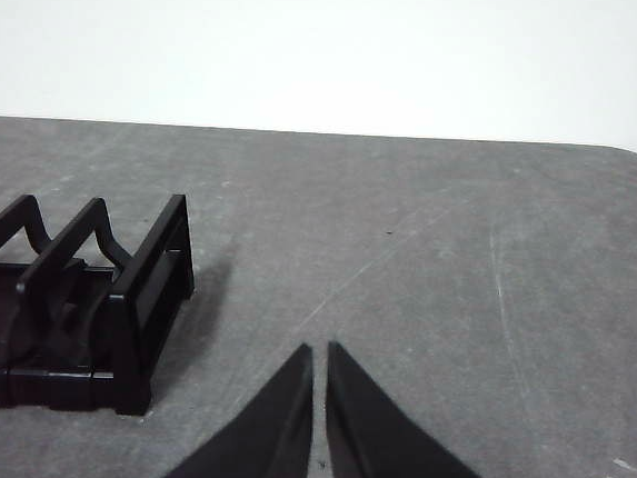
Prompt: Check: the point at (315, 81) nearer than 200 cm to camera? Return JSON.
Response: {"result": true}

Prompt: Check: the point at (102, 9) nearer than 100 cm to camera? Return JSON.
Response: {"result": true}

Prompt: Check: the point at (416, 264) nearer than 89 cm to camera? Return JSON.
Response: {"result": true}

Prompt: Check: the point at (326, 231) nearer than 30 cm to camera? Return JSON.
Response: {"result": false}

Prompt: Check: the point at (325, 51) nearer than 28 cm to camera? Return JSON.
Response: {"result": false}

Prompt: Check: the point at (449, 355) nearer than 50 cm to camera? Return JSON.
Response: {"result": true}

